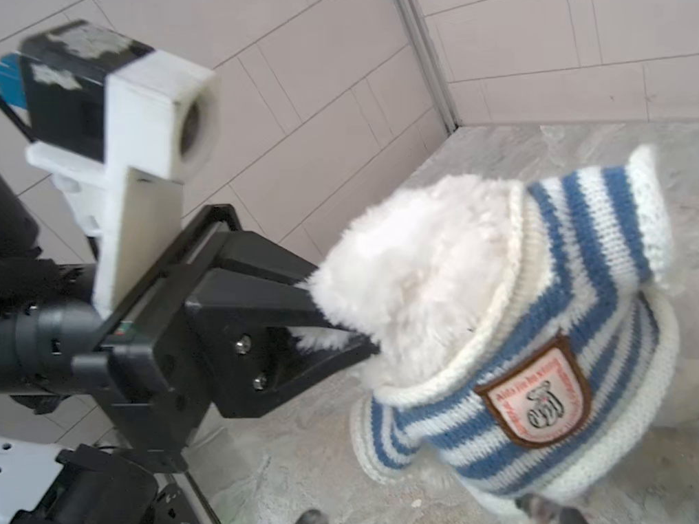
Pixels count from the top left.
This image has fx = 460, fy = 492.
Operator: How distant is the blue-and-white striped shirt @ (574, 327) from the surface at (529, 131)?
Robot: About 69.9 cm
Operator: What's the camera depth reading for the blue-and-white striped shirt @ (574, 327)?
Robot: About 13.6 cm
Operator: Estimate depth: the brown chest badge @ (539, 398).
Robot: About 14.2 cm
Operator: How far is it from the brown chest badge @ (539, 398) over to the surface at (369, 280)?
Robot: About 6.6 cm
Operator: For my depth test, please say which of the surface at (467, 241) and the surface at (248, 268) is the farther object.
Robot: The surface at (248, 268)
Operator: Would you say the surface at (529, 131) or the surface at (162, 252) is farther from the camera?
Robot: The surface at (529, 131)
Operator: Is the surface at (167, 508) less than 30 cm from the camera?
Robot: Nope
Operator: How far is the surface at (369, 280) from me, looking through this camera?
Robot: About 15.2 cm
